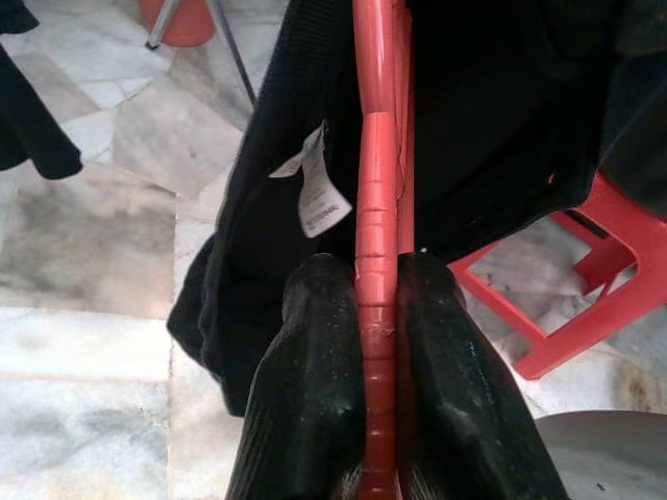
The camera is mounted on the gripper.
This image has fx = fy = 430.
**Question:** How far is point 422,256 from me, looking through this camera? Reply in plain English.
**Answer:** Roughly 3.3 inches from the viewpoint.

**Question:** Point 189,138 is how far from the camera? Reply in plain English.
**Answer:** Estimated at 39.9 inches.

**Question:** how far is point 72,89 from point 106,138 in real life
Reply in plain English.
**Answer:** I get 7.1 inches.

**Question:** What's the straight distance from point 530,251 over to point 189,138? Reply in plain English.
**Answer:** It comes to 35.3 inches.

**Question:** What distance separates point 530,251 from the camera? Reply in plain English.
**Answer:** Estimated at 42.2 inches.

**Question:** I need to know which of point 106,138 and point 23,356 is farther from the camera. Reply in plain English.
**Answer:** Point 106,138 is further away.

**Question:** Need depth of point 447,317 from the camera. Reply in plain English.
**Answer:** The depth is 2.6 inches.

